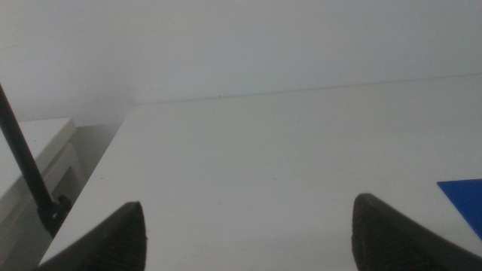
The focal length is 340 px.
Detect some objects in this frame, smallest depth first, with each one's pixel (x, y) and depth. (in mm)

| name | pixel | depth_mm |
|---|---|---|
| blue mat | [465, 195] | 351 |
| black metal pole | [52, 214] | 451 |
| white cabinet | [62, 159] | 586 |

